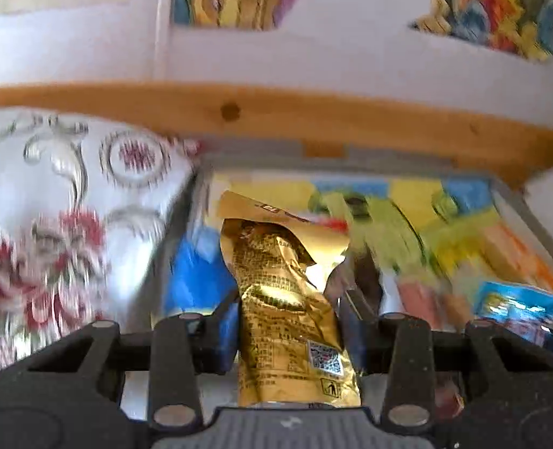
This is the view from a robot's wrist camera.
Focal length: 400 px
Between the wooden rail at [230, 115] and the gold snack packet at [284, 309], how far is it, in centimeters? 31.4 cm
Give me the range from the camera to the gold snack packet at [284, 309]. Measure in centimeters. 13.3 cm
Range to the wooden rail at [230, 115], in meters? 0.407 m
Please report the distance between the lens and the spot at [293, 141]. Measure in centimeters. 42.4 cm
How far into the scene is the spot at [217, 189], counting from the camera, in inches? 16.2 in
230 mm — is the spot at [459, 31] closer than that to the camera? nope
